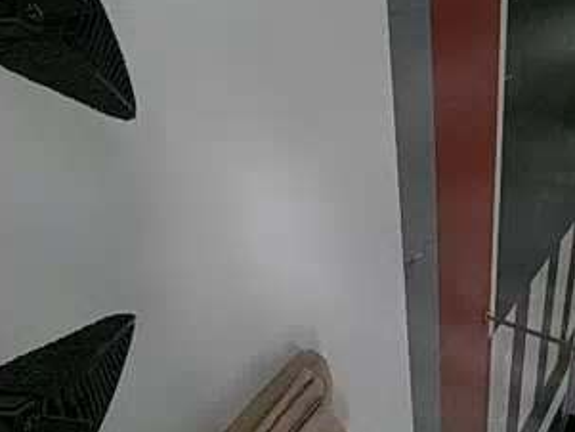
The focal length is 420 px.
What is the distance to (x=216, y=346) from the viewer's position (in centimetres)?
37.4

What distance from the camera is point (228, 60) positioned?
32.5cm

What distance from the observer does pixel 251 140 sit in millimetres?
356

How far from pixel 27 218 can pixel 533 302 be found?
5.10 metres

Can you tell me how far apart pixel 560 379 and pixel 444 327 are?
524.3cm

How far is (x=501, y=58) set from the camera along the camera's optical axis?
8.529 ft

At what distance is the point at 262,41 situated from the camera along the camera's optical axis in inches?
13.42

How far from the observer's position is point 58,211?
265 millimetres

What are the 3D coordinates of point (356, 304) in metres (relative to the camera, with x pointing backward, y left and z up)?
(-0.505, -0.084, -0.109)

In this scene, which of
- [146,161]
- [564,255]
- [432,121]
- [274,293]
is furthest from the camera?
[564,255]

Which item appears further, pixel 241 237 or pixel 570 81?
pixel 570 81

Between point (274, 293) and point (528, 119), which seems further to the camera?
point (528, 119)

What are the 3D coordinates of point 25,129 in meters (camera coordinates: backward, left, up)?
(-0.245, 0.154, 0.051)

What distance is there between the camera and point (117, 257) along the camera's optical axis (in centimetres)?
29.7

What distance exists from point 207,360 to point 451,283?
8.665ft

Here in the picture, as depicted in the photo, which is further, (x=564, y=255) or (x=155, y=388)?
(x=564, y=255)

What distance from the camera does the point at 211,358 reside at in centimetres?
37.2

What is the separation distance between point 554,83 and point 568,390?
597.1 centimetres

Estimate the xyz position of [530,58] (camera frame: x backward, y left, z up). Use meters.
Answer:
(-2.956, -1.770, 1.151)

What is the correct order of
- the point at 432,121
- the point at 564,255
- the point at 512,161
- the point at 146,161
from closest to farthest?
the point at 146,161 → the point at 432,121 → the point at 512,161 → the point at 564,255

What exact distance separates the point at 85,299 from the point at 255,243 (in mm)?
148

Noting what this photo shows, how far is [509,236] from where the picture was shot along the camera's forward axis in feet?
11.02

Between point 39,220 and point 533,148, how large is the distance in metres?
3.90
